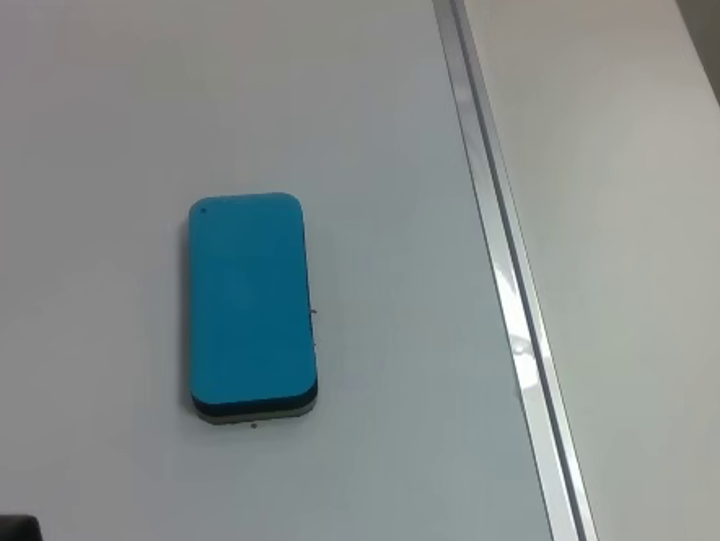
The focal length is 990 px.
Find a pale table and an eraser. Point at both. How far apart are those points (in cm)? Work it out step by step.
Pale table: at (689, 316), depth ≈ 46.9 cm
Eraser: at (251, 300), depth ≈ 42.8 cm
Difference in the image plane ≈ 19.9 cm
Depth difference = 46.9 - 42.8 = 4.1 cm
Straight-line distance = √(difference in the image plane² + depth difference²) = √(19.9² + 4.1²) = 20.3 cm
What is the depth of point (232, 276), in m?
0.43
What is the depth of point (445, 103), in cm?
54.5
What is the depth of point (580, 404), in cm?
43.1
